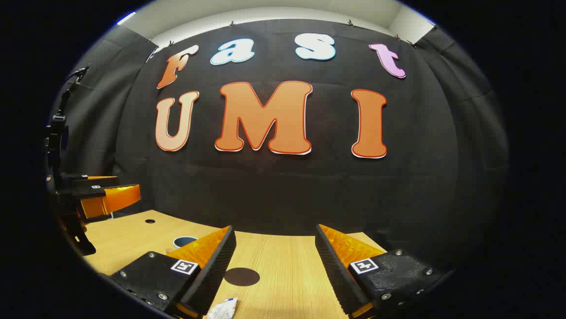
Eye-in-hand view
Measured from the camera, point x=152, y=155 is 58.5 centimetres away.
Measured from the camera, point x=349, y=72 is 50.6 centimetres away.
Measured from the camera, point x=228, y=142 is 54.4 centimetres away.
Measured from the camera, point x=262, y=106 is 52.0 centimetres away.
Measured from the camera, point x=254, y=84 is 52.1 centimetres away.
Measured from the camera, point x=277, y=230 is 57.5 centimetres away.
